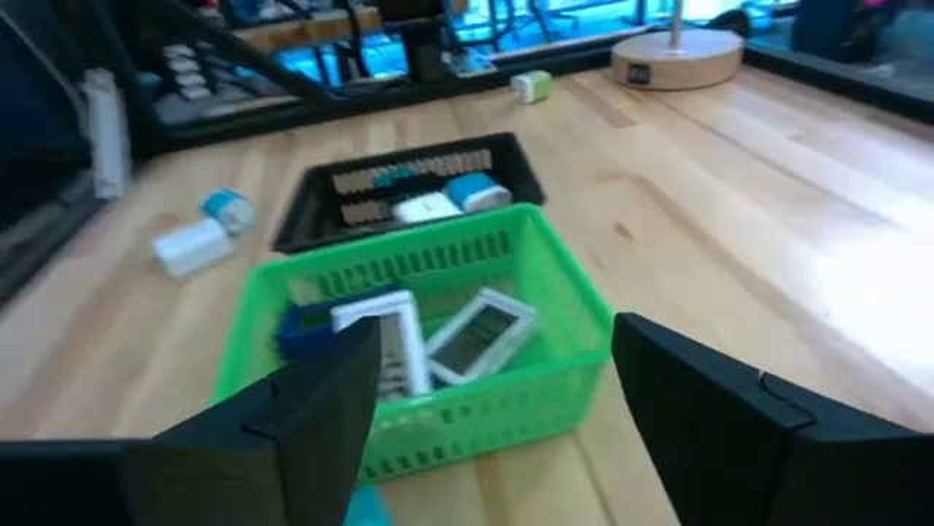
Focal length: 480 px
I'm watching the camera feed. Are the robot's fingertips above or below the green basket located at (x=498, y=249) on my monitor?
below
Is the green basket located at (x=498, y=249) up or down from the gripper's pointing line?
down
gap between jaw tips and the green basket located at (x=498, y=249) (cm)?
15.0 cm
